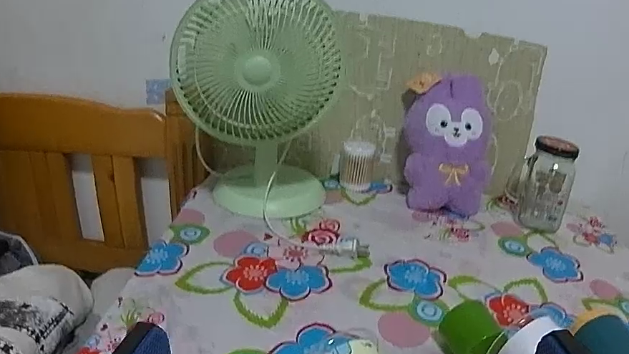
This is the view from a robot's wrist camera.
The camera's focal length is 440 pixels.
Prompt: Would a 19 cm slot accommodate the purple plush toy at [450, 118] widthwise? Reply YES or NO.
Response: YES

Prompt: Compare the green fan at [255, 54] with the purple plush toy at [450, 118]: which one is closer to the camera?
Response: green fan

